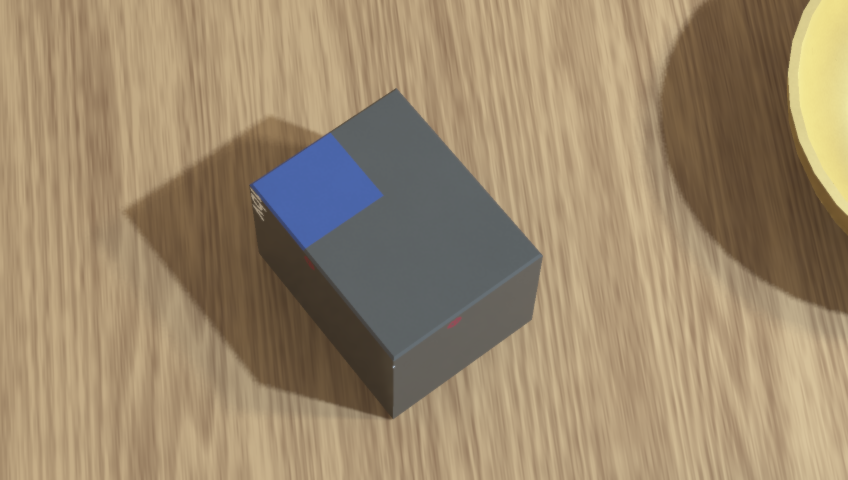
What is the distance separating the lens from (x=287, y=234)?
0.555m

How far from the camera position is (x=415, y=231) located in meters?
0.553

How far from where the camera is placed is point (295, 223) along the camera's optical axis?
0.553 meters

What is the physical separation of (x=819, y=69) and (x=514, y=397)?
0.143 metres

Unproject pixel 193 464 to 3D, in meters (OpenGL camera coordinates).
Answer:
(-0.068, -0.067, -0.572)

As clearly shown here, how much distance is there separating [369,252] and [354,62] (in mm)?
104

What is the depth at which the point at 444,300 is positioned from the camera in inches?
21.40

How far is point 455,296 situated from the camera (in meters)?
0.544

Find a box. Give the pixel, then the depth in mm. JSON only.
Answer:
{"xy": [395, 251], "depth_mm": 550}

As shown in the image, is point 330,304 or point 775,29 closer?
point 330,304

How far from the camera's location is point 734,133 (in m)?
0.624

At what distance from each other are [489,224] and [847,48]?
14.4 centimetres

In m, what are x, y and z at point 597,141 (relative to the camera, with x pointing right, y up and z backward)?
(0.056, 0.032, -0.621)

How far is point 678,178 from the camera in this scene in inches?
24.26

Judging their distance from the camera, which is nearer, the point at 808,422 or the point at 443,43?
the point at 808,422

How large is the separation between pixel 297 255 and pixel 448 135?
0.280 feet

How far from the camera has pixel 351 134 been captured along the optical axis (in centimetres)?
56.6
